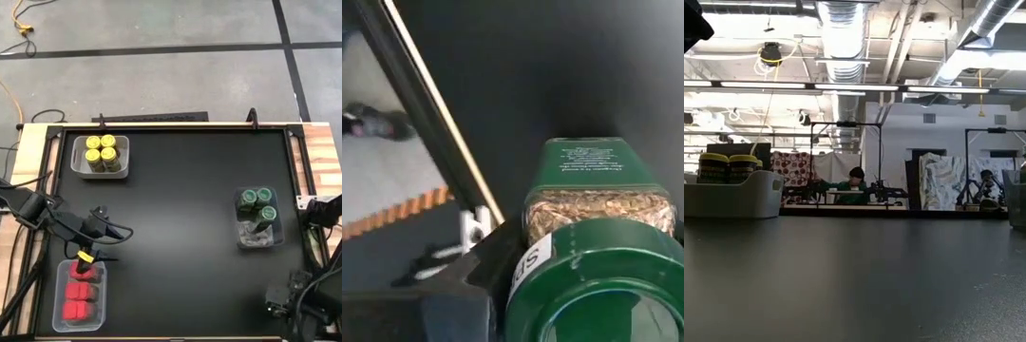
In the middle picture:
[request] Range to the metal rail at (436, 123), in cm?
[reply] 19.1cm.
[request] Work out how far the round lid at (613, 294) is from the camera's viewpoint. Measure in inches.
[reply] It's 2.4in away.
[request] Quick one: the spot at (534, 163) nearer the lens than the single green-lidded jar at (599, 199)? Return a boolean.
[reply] False
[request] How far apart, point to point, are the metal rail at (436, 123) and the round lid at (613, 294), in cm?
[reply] approx 15.4cm
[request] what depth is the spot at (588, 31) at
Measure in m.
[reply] 0.150m, roughly.
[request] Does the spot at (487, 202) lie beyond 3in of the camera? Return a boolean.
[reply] True
